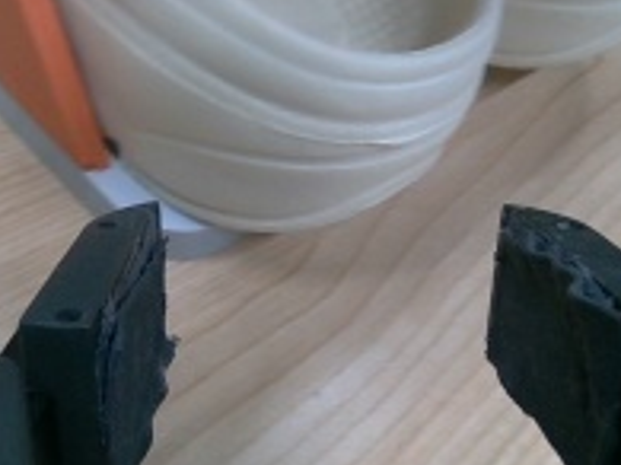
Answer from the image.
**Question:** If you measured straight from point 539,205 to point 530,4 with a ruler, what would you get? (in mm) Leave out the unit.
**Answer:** 59

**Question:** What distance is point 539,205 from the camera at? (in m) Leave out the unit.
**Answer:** 0.216

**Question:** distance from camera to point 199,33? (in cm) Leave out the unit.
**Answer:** 12.8

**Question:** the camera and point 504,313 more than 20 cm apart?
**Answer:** no

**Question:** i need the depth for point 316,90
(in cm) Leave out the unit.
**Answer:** 12.8

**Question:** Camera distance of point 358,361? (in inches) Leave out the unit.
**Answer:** 6.5

